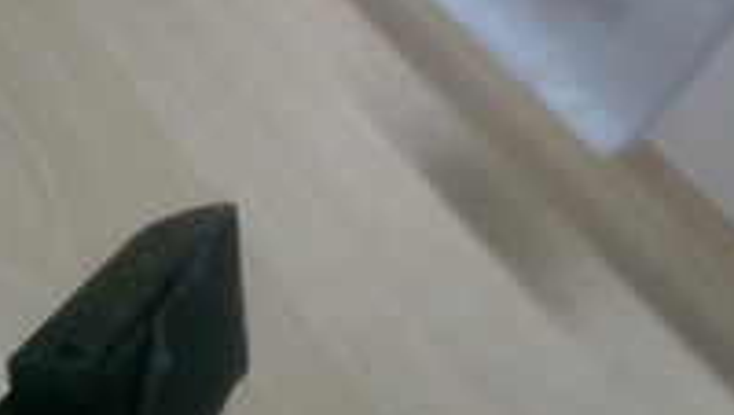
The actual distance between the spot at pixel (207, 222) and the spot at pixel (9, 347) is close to 0.143 meters.
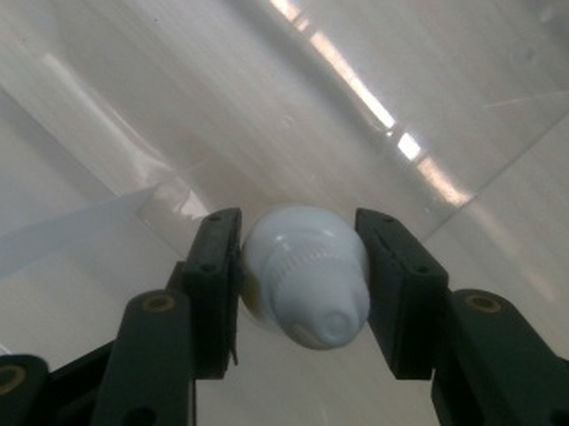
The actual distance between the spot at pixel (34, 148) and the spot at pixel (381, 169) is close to 0.140 meters.
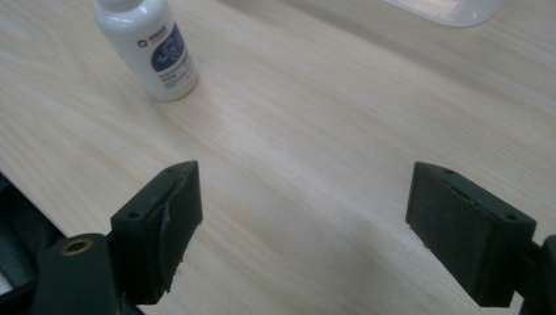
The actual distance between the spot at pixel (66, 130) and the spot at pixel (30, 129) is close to 0.021 meters.
